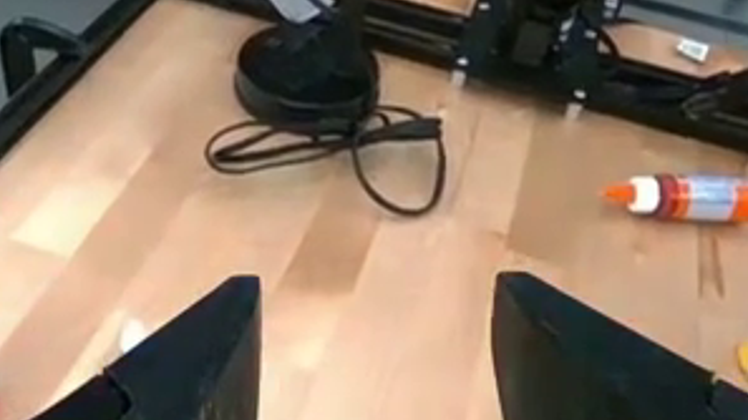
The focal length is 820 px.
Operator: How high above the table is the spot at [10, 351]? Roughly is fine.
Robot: About 0 centimeters.
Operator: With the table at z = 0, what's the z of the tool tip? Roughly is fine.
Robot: About 35 centimeters.
